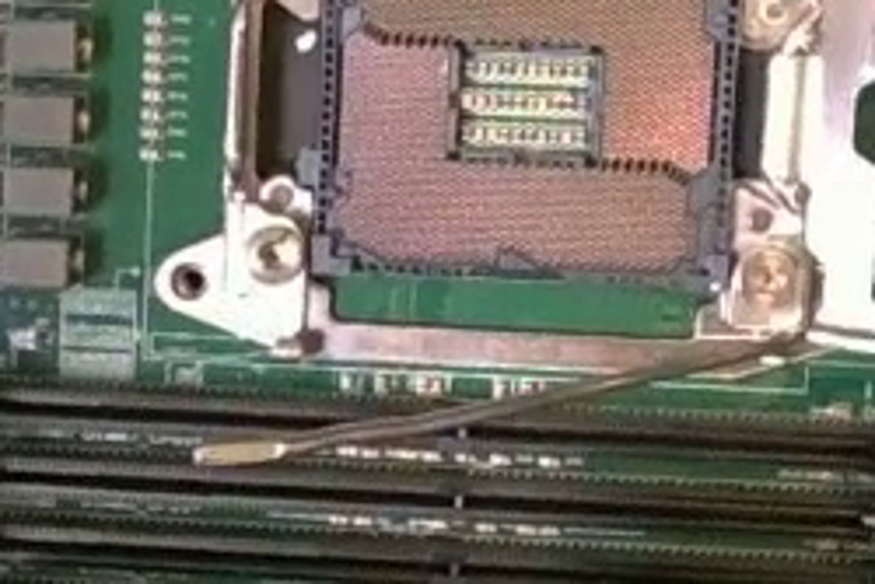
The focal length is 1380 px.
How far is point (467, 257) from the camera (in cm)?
19.9
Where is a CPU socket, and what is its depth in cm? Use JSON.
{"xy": [512, 110], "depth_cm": 19.8}
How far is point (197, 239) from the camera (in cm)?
20.2
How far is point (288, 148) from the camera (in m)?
0.200
